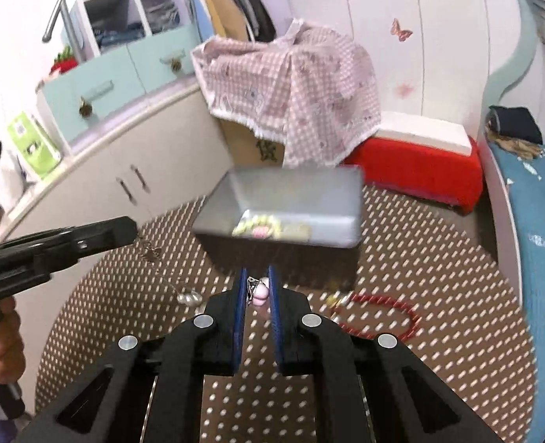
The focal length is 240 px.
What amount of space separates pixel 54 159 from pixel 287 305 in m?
1.049

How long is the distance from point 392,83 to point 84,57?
1520 millimetres

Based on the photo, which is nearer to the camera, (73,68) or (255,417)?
(255,417)

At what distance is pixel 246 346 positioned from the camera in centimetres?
18.8

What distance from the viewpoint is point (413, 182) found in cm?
111.5

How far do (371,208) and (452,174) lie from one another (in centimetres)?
105.6

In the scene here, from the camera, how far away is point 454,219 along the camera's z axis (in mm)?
1058

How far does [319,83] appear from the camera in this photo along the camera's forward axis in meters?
0.758

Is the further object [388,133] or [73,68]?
[388,133]

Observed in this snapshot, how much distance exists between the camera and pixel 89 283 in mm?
270

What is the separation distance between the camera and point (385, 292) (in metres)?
0.197

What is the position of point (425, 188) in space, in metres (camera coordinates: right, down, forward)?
(0.811, -0.170, 1.093)

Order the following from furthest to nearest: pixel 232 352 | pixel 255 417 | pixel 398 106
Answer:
pixel 398 106
pixel 255 417
pixel 232 352

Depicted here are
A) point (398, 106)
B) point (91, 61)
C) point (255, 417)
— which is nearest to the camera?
point (255, 417)

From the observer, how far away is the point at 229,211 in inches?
10.55

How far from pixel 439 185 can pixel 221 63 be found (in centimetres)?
117.3

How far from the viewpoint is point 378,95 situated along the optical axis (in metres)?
1.210

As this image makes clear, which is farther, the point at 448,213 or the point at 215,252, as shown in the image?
the point at 448,213

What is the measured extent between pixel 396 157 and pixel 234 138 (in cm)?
80.1

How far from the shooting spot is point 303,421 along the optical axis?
13.3 centimetres

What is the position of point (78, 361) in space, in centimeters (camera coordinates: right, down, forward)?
(-22.2, 16.8, 17.9)

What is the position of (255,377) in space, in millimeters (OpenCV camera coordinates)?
(-12, 125, 166)

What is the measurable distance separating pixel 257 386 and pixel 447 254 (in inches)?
8.67
